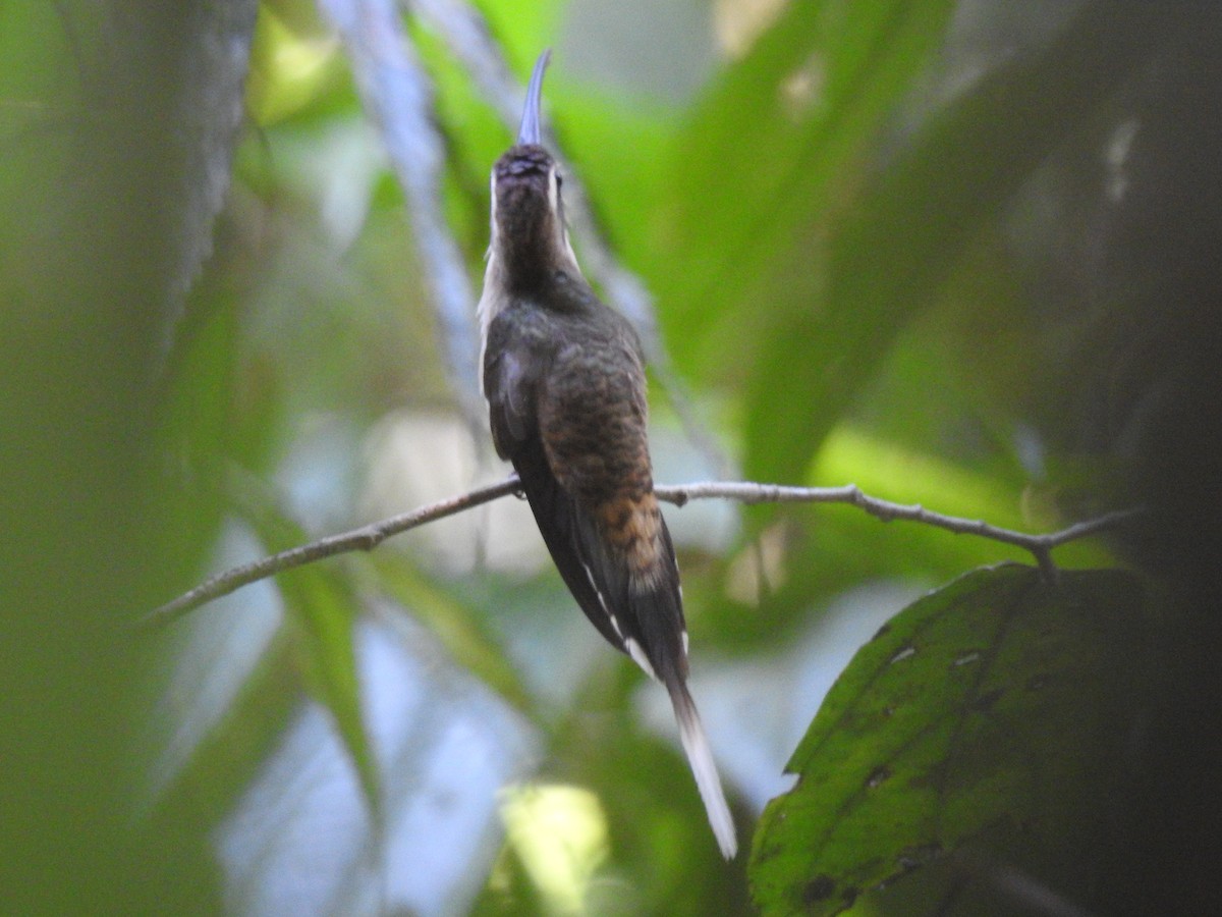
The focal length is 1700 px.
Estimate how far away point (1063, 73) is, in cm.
41.9
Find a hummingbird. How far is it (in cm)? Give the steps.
Pixel: (581, 435)
Edge pixels: (539, 56), (728, 857)
Size in the image = √((728 - 539)² + (857 - 56)²) = 823 px
Physical size ≈ 14.9 cm
Depth = focal length · physical size / size in the image = 1700 · 14.9 / 823 = 30.8 cm
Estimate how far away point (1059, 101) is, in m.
0.424
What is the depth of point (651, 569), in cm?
30.2
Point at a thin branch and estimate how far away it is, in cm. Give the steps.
Pixel: (674, 496)
Edge pixels: (147, 622), (1136, 511)
Size in the image = √((1136 - 147)² + (622 - 511)²) = 995 px
Physical size ≈ 18.7 cm
Depth = focal length · physical size / size in the image = 1700 · 18.7 / 995 = 31.9 cm
